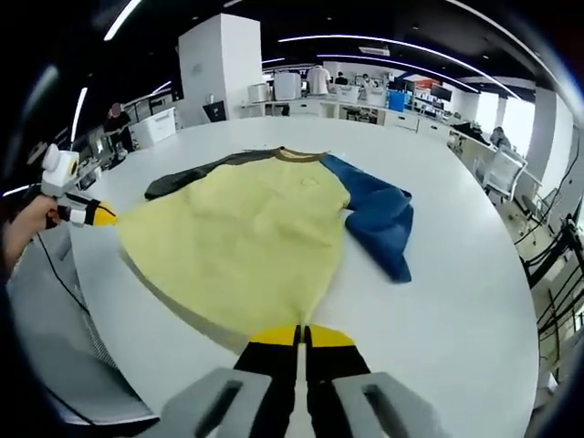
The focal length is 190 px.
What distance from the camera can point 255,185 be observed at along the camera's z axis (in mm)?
329

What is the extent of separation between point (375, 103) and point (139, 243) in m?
2.44

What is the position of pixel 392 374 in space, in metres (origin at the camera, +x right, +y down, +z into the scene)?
(0.081, 0.121, 0.119)

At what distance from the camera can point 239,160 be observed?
0.44 meters

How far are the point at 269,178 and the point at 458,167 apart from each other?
0.63 m

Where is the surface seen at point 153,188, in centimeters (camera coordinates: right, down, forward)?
(-38.0, -12.2, 38.4)

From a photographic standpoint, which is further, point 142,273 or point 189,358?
point 142,273

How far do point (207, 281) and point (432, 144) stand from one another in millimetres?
945

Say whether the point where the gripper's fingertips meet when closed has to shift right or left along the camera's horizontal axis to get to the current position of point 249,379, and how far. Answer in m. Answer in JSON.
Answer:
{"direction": "left", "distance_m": 0.030}

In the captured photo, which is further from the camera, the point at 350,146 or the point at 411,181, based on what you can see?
the point at 350,146

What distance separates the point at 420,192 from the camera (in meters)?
0.33

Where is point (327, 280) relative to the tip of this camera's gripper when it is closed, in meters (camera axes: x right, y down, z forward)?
(0.017, -0.009, 0.062)

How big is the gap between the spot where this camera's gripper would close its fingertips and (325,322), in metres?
0.05

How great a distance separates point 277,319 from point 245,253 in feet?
0.29

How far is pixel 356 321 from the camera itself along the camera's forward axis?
163 millimetres

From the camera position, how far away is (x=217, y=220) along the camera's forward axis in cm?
26.1

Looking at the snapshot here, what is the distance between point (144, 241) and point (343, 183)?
13.96 inches

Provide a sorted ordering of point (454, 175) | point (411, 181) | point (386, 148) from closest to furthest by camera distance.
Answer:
point (411, 181) < point (454, 175) < point (386, 148)

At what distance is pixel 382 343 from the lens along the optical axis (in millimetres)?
143

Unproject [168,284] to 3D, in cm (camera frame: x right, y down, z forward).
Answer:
(-15.4, 5.8, 18.1)

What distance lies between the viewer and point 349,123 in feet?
2.62

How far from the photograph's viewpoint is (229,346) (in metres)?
0.14

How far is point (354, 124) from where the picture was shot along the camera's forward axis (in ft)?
2.57

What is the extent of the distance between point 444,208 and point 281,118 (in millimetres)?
969

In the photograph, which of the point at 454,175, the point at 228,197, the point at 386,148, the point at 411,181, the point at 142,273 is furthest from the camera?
the point at 386,148

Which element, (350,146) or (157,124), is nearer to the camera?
(350,146)

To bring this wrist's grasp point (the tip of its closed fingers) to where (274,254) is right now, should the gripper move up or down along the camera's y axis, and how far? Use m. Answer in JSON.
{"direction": "up", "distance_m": 0.034}
